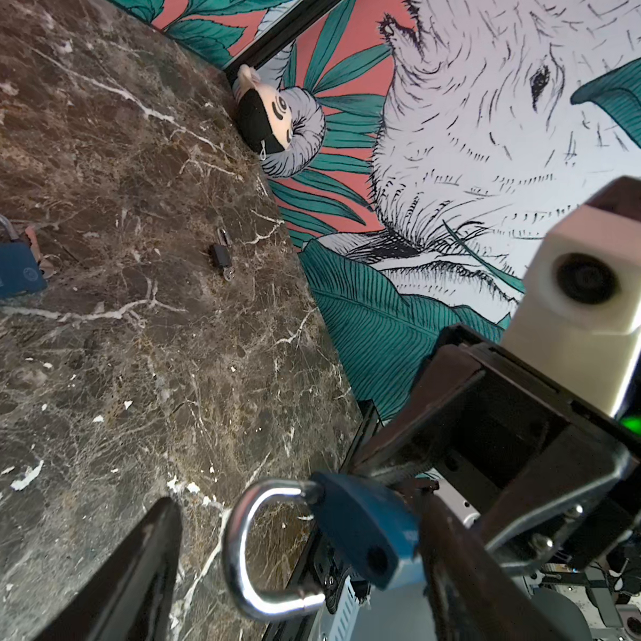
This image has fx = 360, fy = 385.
**If a laser pointer's dot moved from the silver shackle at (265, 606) to the blue padlock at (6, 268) on a screen displaying this picture, would it travel right or left?**
Left.

**Sweeping your eyes across this photo in one direction, from which side, left or right, should you start so that the silver shackle is seen before the blue padlock?**
Right.

**If you rotated this photo by 180 degrees, would the blue padlock be the higher of the two, compared with the silver shackle?**
No.

**If the blue padlock were perfectly sharp in this shot, would any blur on the silver shackle come from it being behind the focus or in front of the focus?**
In front of the focus.

**Which has less clearance from the photo's bottom edge, the blue padlock or the silver shackle?**
The silver shackle.

**Would it be a mistake to say the silver shackle is farther from the camera than the blue padlock?**
Yes.

